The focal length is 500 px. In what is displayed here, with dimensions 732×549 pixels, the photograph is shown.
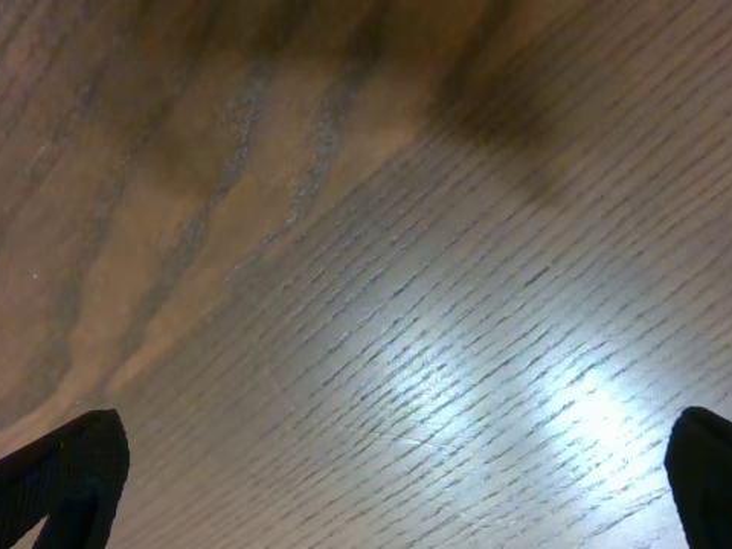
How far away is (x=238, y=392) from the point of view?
168mm

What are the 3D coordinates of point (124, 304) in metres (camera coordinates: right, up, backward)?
(-0.076, -0.009, -0.162)

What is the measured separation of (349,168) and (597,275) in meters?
0.076

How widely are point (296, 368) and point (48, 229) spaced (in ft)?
0.283

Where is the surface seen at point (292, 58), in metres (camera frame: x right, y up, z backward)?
(-0.019, 0.056, -0.128)

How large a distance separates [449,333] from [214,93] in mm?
94

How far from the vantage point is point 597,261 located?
134 millimetres

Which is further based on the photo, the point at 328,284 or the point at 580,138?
the point at 328,284

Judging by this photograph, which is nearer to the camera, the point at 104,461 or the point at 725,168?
the point at 104,461

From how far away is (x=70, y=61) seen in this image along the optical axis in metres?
0.137

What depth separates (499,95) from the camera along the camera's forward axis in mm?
124

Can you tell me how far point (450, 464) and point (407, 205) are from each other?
90 mm

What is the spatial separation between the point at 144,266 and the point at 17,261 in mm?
42

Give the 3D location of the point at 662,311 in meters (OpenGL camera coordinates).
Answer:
(0.086, -0.011, -0.137)

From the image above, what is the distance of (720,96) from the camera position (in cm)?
11.6

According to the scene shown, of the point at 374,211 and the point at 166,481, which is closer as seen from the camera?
the point at 374,211

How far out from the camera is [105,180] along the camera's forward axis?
0.148 meters

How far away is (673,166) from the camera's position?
12.3 cm

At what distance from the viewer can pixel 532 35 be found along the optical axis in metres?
0.118

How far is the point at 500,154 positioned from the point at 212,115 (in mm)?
78

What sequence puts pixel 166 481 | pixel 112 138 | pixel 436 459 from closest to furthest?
pixel 112 138 → pixel 436 459 → pixel 166 481

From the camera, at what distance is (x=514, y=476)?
16.4 centimetres

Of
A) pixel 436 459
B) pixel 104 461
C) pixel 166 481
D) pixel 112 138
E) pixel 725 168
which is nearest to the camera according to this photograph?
pixel 104 461
